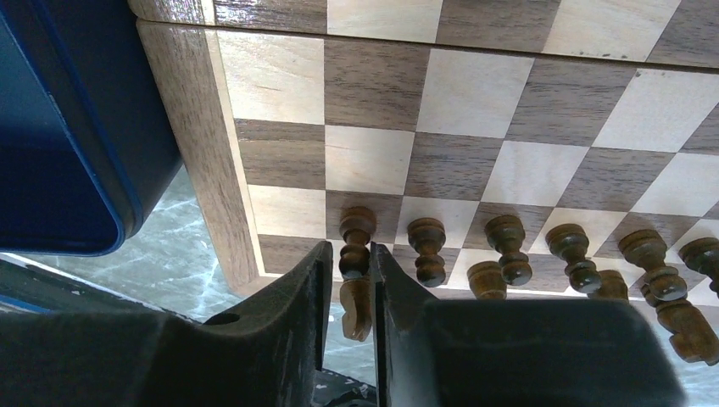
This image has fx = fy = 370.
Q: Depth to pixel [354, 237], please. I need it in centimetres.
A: 15.1
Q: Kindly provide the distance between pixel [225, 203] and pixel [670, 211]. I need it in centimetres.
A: 18.0
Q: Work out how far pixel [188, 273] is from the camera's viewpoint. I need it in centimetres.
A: 23.2
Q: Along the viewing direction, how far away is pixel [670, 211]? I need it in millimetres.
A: 147
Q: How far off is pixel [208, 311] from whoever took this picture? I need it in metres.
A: 0.264
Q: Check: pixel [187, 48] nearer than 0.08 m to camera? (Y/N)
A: N
